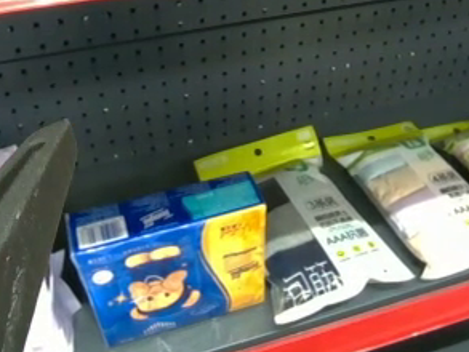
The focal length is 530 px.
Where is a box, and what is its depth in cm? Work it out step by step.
Location: (168, 248)
Opposite edges: (82, 282), (265, 236)
Apparent span = √((265 − 82)² + (282 − 236)²) = 189 px
Actual span ≈ 15.8 cm
Distance = focal length × actual span / apparent span = 530 × 15.8 / 189 = 44.3 cm
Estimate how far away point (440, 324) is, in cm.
56.2
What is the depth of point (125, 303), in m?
0.458
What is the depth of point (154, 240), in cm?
42.1
